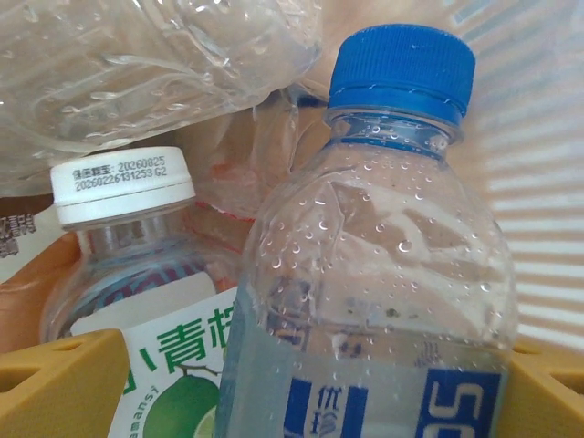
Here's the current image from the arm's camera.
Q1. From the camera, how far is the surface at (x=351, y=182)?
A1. 7.9 cm

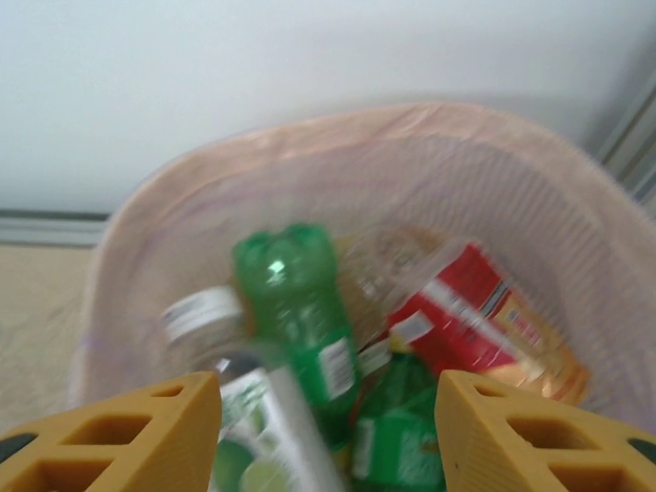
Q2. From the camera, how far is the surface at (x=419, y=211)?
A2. 29.4 cm

